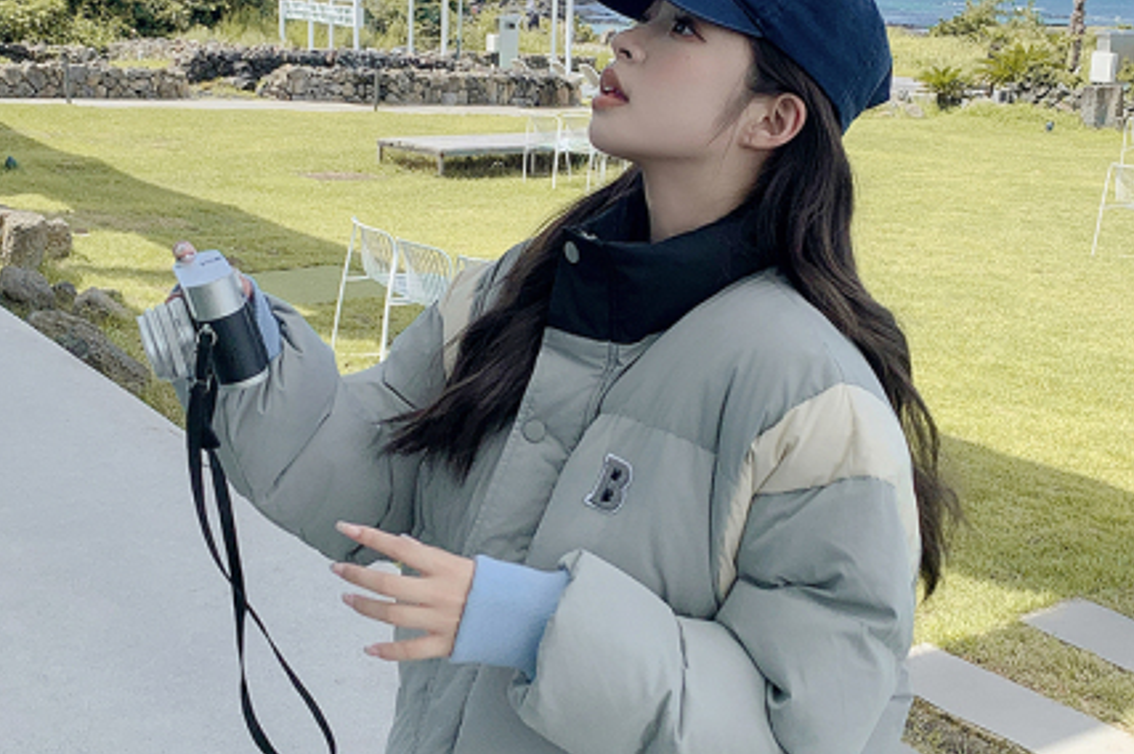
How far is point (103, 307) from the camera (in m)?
7.113
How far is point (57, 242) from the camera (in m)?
8.930
